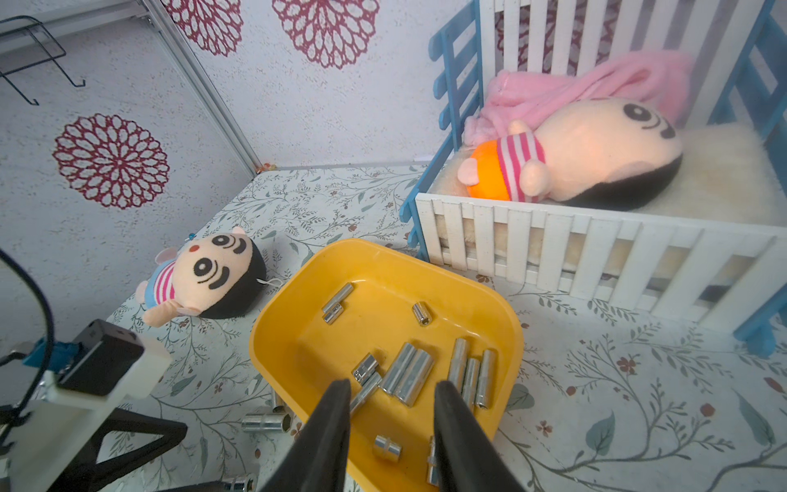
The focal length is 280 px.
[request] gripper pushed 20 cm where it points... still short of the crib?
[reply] no
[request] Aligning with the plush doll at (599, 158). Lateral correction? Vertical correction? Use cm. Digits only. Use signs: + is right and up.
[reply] (17.3, 4.3)
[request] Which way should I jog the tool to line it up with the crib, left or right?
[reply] right
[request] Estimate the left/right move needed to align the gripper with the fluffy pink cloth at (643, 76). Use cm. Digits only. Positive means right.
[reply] 24.3
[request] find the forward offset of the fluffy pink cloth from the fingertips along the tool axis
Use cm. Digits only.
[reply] 24.2
